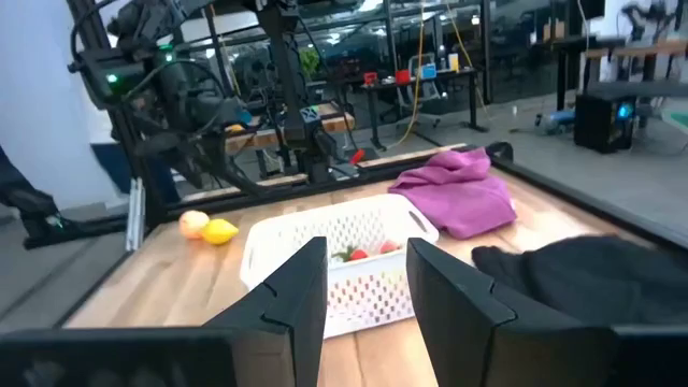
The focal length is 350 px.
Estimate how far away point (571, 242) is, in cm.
41.3
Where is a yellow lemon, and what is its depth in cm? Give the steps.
Location: (218, 231)
Endpoints: (208, 241), (228, 221)
Apparent size = sqrt((228 - 208)^2 + (241 - 221)^2) = 28 px
Actual size ≈ 4.6 cm
Distance = focal length * actual size / apparent size = 350 * 4.6 / 28 = 57.5 cm
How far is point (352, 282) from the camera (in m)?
0.323
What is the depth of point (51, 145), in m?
3.356
